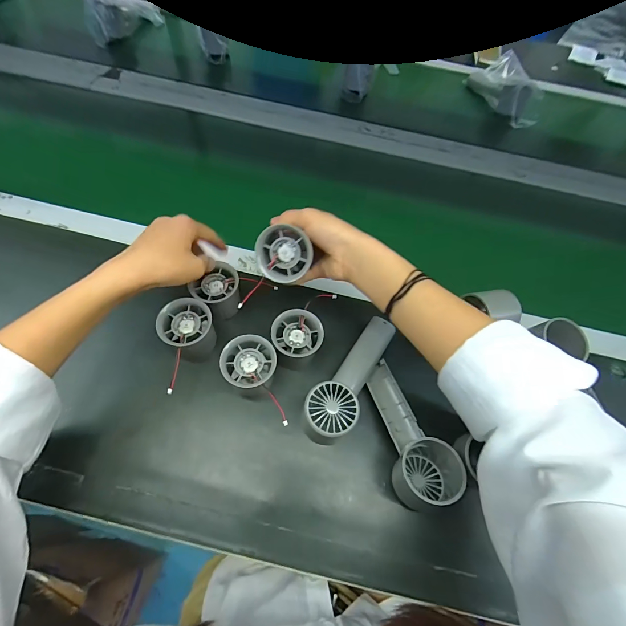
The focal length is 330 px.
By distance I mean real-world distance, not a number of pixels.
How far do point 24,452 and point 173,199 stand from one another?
0.699 m

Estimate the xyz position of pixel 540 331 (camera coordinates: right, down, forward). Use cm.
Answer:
(26.3, 2.1, 38.3)

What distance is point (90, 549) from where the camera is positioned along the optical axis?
0.626 m

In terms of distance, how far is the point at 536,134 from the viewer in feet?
3.726

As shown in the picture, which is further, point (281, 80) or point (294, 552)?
point (281, 80)

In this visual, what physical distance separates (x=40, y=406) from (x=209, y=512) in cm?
17.3

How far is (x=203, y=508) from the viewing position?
31.6 centimetres

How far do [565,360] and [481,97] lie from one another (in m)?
0.783

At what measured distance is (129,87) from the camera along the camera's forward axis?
0.635 m

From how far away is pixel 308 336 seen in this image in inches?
14.41

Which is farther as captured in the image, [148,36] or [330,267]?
[148,36]

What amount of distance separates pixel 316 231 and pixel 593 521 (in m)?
0.278

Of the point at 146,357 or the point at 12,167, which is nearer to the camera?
the point at 146,357

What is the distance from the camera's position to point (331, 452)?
35.2 centimetres

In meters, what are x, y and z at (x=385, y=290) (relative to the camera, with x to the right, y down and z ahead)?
(0.065, -0.020, 0.298)

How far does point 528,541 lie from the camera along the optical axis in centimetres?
21.0

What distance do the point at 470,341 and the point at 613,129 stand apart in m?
1.139

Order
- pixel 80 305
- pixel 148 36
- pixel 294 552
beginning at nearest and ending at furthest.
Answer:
1. pixel 80 305
2. pixel 294 552
3. pixel 148 36

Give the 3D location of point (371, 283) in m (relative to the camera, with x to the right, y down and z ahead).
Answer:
(0.054, -0.028, 0.305)

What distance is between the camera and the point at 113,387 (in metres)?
0.385

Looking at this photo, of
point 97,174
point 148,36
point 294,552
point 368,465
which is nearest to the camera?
point 294,552

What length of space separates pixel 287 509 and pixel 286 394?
0.115 metres

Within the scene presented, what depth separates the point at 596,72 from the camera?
87.8cm
